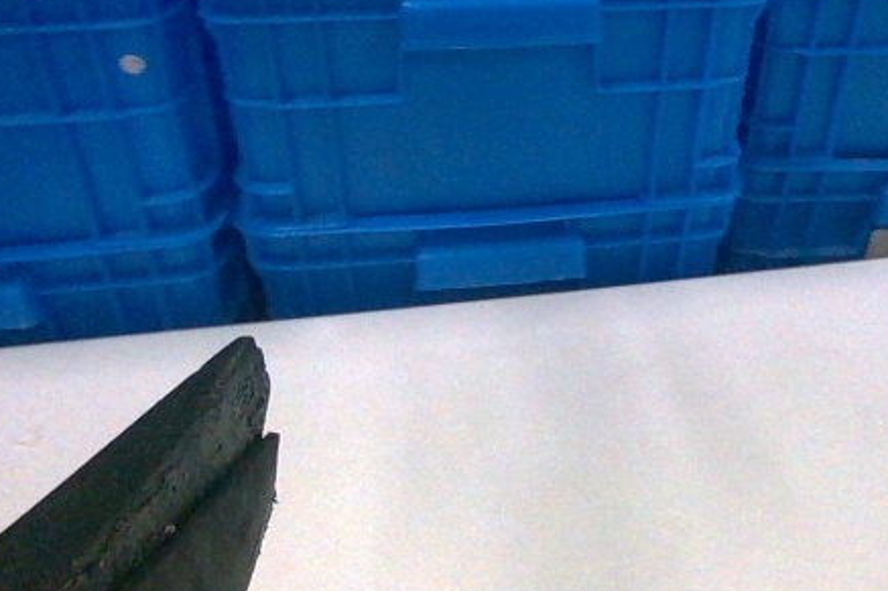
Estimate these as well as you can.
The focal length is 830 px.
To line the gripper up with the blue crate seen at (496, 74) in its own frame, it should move 3cm to the left and 11cm down.
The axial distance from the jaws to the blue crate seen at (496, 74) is 34cm.
